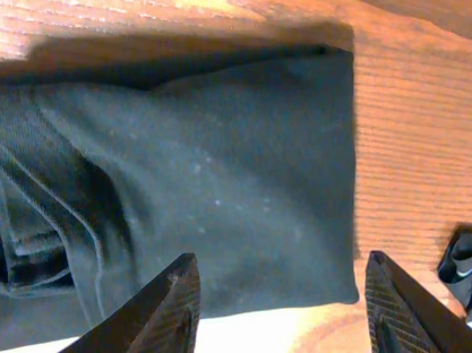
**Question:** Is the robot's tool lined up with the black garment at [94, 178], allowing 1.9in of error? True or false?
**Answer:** False

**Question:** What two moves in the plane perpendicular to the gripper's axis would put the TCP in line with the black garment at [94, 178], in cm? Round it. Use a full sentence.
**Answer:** The sideways and vertical offset from the gripper's axis to the black garment at [94, 178] is 10cm to the left and 2cm down.

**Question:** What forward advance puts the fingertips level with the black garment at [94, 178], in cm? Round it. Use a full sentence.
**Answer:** Along the gripper's pointing direction, the black garment at [94, 178] lies ahead of the fingertips by 9cm.

